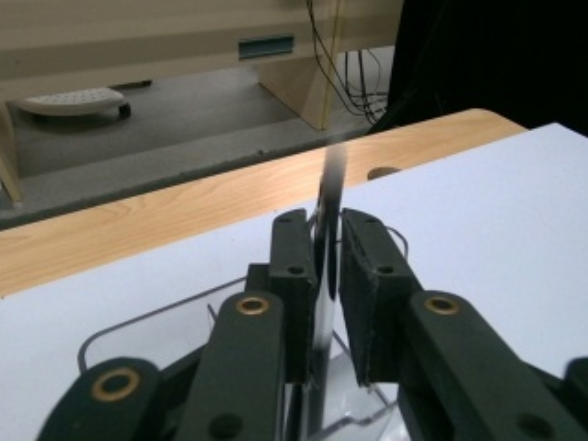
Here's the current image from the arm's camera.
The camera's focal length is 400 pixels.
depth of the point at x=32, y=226 approx. 0.33 m
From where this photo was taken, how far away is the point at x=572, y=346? approx. 0.26 m
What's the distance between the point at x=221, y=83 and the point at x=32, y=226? approx. 1.86 m
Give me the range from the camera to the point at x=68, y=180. approx. 1.36 m
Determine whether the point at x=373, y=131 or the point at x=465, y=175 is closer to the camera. the point at x=465, y=175
